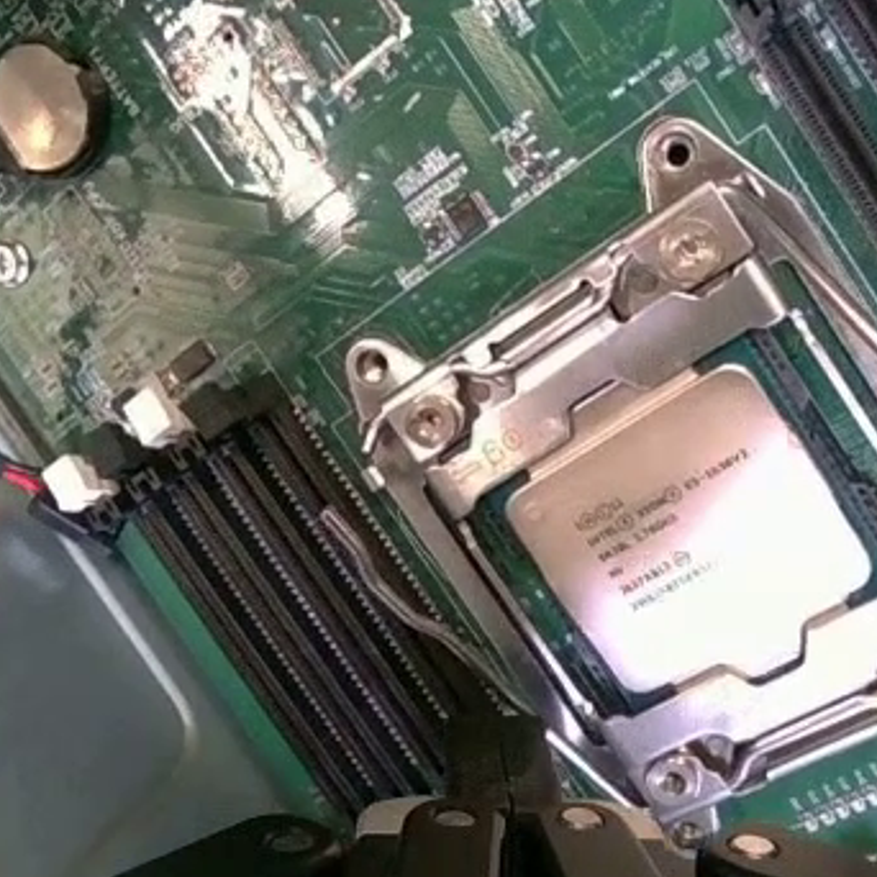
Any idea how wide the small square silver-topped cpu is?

42 mm.

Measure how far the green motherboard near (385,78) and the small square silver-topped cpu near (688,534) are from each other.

83 mm.

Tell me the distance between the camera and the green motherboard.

153 mm.

